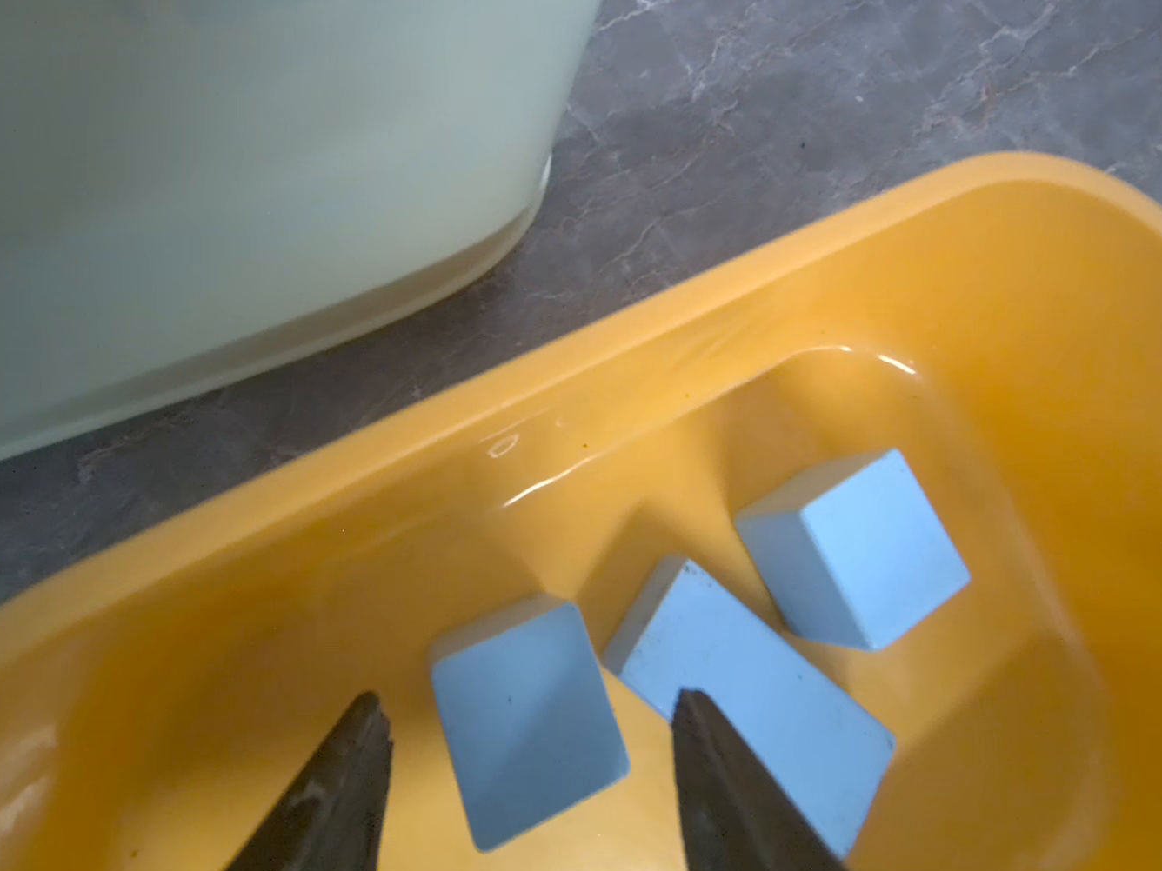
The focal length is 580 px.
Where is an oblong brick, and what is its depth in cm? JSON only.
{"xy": [748, 695], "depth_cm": 12.5}
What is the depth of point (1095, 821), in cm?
14.4
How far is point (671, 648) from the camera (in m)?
0.124
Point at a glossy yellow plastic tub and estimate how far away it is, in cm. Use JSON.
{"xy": [694, 299], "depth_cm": 9.0}
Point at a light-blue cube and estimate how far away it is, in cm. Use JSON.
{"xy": [525, 736], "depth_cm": 10.3}
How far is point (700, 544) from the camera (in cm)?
14.5
